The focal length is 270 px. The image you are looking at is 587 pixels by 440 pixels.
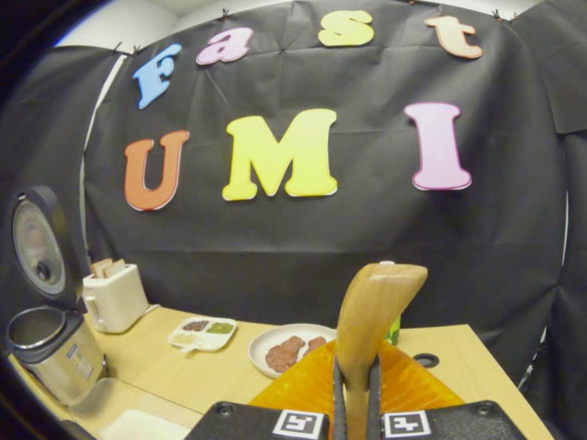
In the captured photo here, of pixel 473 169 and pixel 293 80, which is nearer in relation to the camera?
pixel 473 169

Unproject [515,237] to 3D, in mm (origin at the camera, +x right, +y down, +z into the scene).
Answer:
(648, 46, 562)

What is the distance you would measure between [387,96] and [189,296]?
0.996 metres

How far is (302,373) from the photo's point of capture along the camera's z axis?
0.093m

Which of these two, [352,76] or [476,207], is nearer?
[476,207]

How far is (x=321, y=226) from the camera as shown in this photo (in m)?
0.736

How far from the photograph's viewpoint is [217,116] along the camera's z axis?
2.660 ft

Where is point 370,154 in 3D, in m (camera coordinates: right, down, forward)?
(0.211, -0.216, 0.698)

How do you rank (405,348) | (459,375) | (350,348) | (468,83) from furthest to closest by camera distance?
(468,83), (405,348), (459,375), (350,348)

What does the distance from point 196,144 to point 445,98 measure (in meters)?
0.824

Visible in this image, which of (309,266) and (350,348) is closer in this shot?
(350,348)

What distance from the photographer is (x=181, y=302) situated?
85.7 centimetres

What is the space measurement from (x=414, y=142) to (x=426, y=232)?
299 mm

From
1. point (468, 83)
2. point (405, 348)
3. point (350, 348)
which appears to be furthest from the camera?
point (468, 83)

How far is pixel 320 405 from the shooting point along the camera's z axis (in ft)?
0.223

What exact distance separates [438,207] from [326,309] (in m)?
0.475

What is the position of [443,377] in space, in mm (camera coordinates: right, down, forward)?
(247, 317, 321)

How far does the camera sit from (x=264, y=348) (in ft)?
1.620

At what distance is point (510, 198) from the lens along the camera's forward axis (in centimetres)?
56.5

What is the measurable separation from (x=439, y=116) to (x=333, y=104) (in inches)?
12.85

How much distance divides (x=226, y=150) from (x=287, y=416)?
83.9 cm

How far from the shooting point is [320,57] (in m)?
0.731

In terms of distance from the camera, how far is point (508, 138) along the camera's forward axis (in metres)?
0.558
